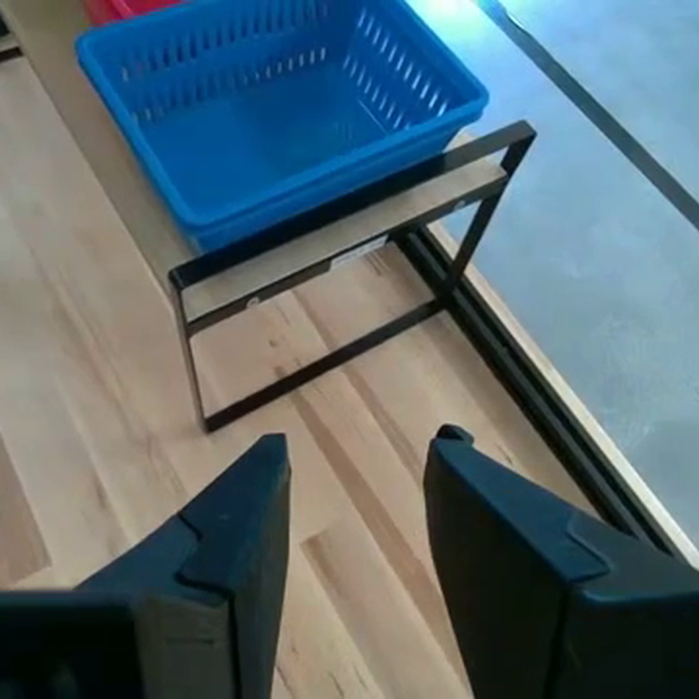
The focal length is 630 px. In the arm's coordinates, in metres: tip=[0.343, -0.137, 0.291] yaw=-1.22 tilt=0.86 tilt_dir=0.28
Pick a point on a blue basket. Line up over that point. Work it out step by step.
Blue basket: at (282, 98)
Where the gripper would land: (284, 627)
Gap right in the image ≈ -0.015 m
Gap up in the image ≈ 0.251 m
Image right, in the arm's axes = (cos(yaw), sin(yaw)) = (cos(-1.22), sin(-1.22)) = (0.344, -0.939)
Image up, in the arm's axes = (-sin(yaw), cos(yaw)) = (0.939, 0.344)
Move = gap right · image right + gap up · image up = -0.015 · (0.344, -0.939) + 0.251 · (0.939, 0.344) = (0.231, 0.100) m
New position = tip + move = (0.343, -0.137) + (0.231, 0.100) = (0.574, -0.037) m
Distance to move = √(0.231² + 0.100²) = 0.252 m
Already lined up (within 0.02 m)? 0.252 ≥ 0.02, so no
